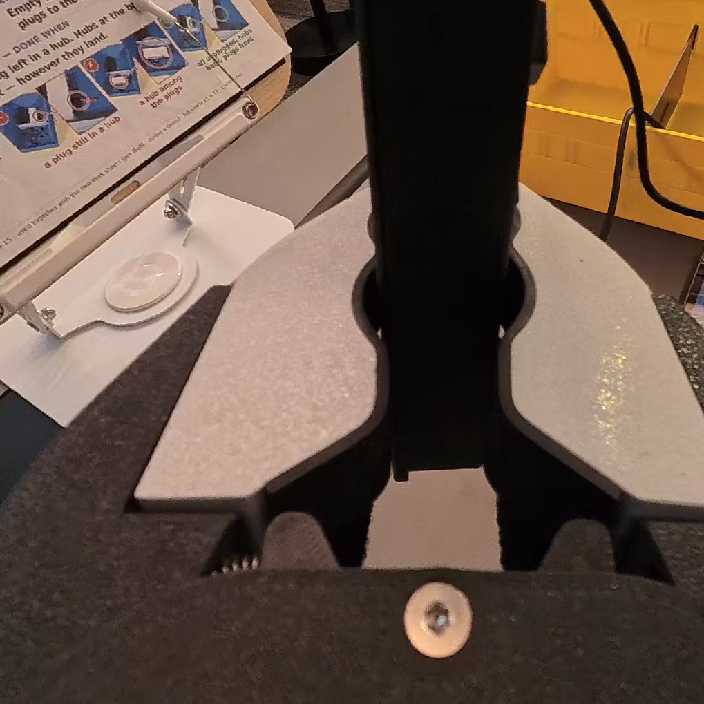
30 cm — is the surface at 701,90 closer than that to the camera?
no

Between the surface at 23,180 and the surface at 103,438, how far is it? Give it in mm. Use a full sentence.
As the crow flies, the surface at 103,438 to the surface at 23,180 is 304 mm.

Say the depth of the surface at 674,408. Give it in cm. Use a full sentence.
From where the picture was taken, the surface at 674,408 is about 7.1 cm away.

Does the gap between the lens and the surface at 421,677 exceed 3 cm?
yes

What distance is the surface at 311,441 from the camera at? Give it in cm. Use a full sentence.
The estimated depth of the surface at 311,441 from the camera is 7.5 cm.

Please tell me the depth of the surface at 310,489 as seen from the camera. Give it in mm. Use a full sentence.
From the lens, the surface at 310,489 is about 73 mm away.

